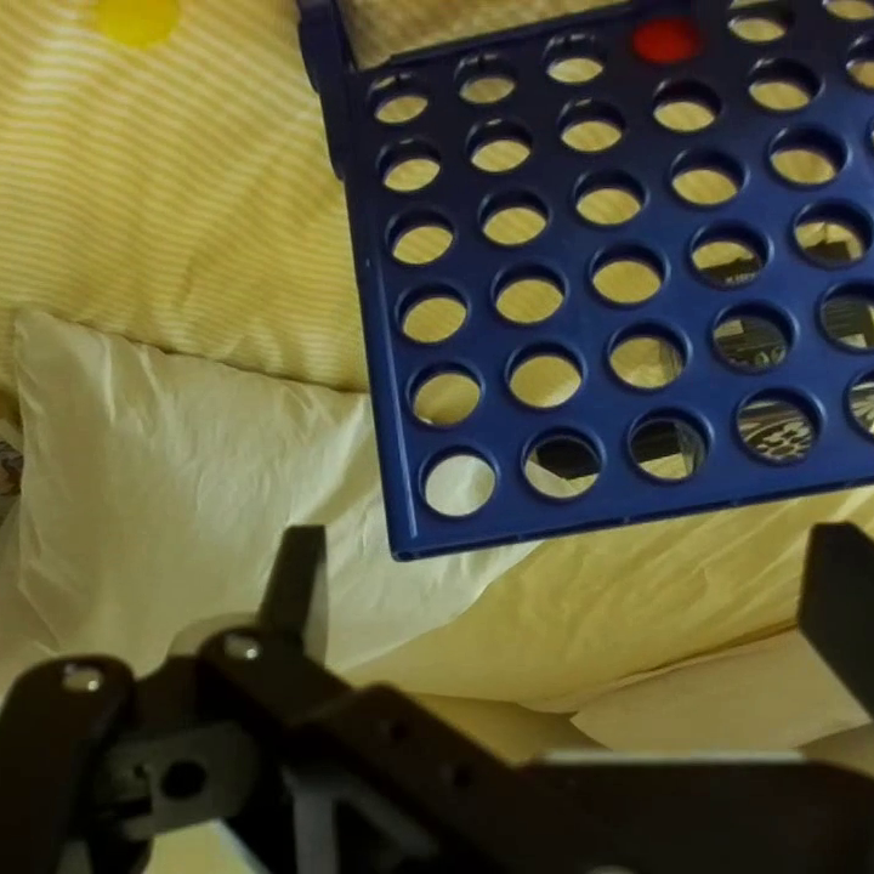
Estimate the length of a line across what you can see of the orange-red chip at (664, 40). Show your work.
Real span: about 2.4 cm
Edges: (633, 40), (699, 40)
Span in the image = 699 - 633 = 66 px
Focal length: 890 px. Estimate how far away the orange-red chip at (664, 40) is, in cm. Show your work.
Distance = focal length * real span / span in the image = 890 * 2.4 / 66 = 32.4 cm
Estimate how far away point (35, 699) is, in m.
0.104
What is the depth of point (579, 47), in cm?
34.1
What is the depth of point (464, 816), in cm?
8.0
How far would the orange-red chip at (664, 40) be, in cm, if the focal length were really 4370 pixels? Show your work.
Distance = focal length * real span / span in the image = 4370 * 2.4 / 66 = 158.9 cm
